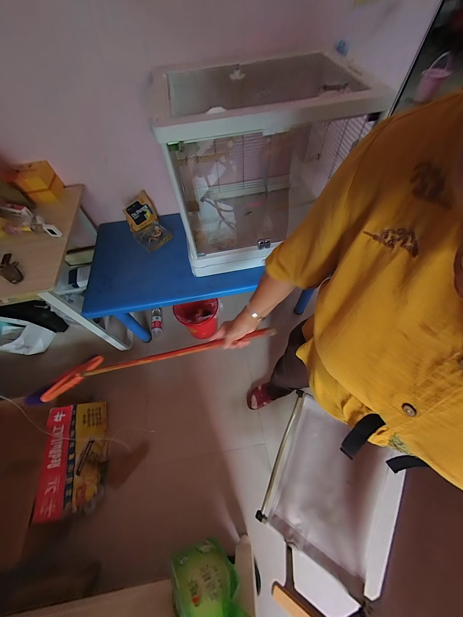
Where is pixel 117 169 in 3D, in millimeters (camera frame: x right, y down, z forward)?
(-483, -593, 917)

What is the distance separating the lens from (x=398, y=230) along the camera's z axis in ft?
0.65

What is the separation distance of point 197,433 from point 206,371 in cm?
32.4

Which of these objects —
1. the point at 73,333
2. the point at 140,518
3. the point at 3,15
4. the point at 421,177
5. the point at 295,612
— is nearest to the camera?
the point at 421,177

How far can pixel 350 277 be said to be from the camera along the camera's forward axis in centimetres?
24.9

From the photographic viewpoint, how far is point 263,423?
1138 mm

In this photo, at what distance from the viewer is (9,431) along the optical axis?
934mm

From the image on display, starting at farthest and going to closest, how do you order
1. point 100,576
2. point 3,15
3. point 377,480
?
point 100,576 > point 377,480 > point 3,15

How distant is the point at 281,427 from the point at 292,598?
559 millimetres

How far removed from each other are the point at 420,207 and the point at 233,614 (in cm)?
78.7

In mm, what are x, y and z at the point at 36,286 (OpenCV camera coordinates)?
(-626, -70, 692)

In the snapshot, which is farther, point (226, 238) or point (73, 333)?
point (73, 333)

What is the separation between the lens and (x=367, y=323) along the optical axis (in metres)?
0.24

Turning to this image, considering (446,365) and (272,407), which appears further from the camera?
(272,407)

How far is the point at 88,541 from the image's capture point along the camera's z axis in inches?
36.63

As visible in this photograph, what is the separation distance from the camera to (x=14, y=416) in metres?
0.96

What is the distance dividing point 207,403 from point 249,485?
1.395ft

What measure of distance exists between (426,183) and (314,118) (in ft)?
1.71

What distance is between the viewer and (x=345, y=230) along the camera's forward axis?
24.8cm

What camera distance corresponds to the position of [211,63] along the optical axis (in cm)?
67.2

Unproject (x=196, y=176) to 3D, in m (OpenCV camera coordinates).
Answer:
(-0.175, -0.652, 1.065)

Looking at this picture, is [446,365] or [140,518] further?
[140,518]

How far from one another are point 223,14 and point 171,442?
4.940 ft
